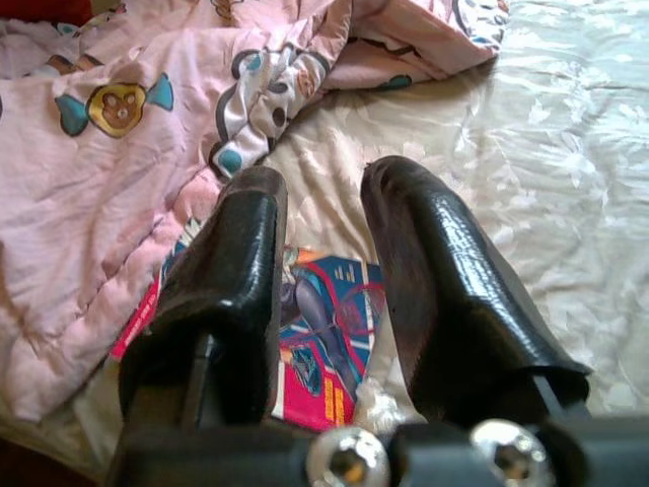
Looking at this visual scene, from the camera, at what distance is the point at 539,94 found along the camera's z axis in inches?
22.45

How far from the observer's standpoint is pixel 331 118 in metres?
0.543

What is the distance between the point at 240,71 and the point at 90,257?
0.936 feet

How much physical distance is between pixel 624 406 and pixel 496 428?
0.368 m

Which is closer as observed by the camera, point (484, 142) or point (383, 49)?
point (484, 142)

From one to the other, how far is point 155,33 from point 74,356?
51.9 cm

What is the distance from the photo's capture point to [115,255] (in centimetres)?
39.9

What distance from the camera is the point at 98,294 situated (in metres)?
0.383

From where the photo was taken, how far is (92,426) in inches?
13.89

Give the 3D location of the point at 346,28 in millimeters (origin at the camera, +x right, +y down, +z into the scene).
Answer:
(29, -276, 530)

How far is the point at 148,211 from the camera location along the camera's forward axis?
42.6 cm

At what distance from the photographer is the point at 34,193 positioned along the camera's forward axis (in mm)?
424

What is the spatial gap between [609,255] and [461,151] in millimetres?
198

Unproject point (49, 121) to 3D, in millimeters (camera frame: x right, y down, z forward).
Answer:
(-325, -140, 478)

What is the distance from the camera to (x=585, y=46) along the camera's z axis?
2.090 ft

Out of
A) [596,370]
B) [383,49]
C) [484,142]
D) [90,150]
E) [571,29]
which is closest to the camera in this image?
[596,370]

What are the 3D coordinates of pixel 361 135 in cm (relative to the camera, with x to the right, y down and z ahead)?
(4.8, -13.5, 52.7)

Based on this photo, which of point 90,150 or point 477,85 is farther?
point 477,85

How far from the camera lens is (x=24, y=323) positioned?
36.2cm

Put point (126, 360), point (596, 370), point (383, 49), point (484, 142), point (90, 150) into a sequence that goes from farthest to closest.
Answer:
point (383, 49), point (484, 142), point (90, 150), point (596, 370), point (126, 360)

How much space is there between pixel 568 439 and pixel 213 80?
0.531 meters

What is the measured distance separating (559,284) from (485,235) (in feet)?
1.264

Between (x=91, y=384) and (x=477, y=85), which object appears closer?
(x=91, y=384)
